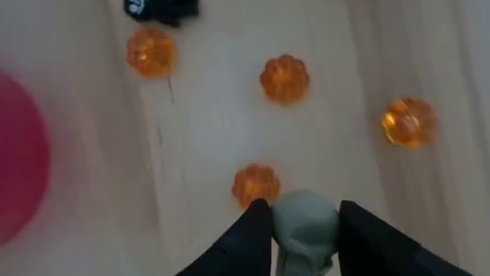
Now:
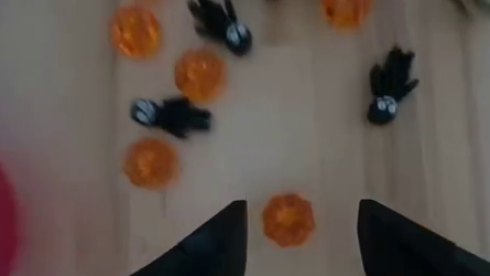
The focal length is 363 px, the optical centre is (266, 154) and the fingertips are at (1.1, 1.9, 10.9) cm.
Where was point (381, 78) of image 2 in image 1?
out of view
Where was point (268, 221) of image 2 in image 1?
[266, 84]
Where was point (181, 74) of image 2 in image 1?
out of view
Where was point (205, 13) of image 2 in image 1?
out of view
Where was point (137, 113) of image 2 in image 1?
[129, 6]
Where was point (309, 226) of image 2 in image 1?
[305, 81]
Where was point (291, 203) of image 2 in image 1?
[285, 64]
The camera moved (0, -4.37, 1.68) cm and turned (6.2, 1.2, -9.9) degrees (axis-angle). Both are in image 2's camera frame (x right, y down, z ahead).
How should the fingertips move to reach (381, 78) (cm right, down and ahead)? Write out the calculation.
Same point in image 1: out of view, so can't triangulate
Estimated depth ≈ 16.1 cm
Right of the camera = (x - centre x) * depth / focal length = (381 - 266) * 16.1 / 363 = 5.1 cm
Down from the camera = (y - centre y) * depth / focal length = (78 - 154) * 16.1 / 363 = -3.4 cm
Offset = (right, down, depth) - fingertips = (5.1, -3.4, 16.1) - (1.1, 1.9, 10.9) = (4.0, -5.3, 5.2) cm
Between the fingers? no
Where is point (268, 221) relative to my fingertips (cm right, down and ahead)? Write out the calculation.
Same point in image 1: (266, 84)
Lens distortion: small
Without the rotation = (266, 84) rotated by (-6.2, -1.2, 9.9) degrees = (267, 124)
Parallax in y = 124 - 221 = -97 px
Pixels from centre = 124 - 154 = -30 px
Depth = (focal length * move down - pixels from centre * move ahead) / parallax = (363 * (-4.37) - (-30) * 1.68) / (-97) = (-1586.31 - (-50.4)) / (-97) = -1535.91 / (-97) = 15.8 cm
Right of the camera = (x - centre x) * depth / focal length = (268 - 266) * 15.8 / 363 = 0.1 cm
Down from the camera = (y - centre y) * depth / focal length = (221 - 154) * 15.8 / 363 = 2.9 cm
Offset = (right, down, depth) - fingertips = (0.1, 2.9, 15.8) - (1.1, 1.9, 10.9) = (-1.0, 1.0, 4.9) cm
Between the fingers? no
